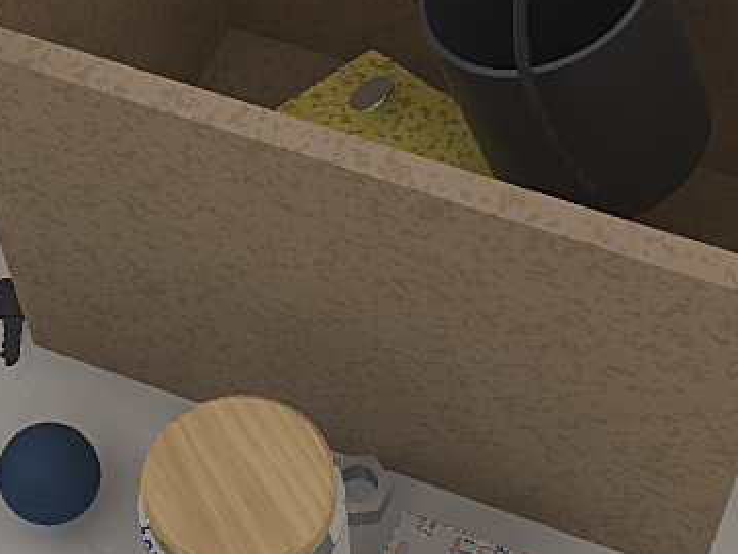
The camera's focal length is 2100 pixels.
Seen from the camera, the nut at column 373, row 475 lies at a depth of 86.5 cm.
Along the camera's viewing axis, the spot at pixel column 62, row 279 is 84.4 cm out.
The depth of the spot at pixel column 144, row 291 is 82.5 cm.
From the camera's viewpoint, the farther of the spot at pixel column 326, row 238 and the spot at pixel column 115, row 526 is the spot at pixel column 115, row 526.
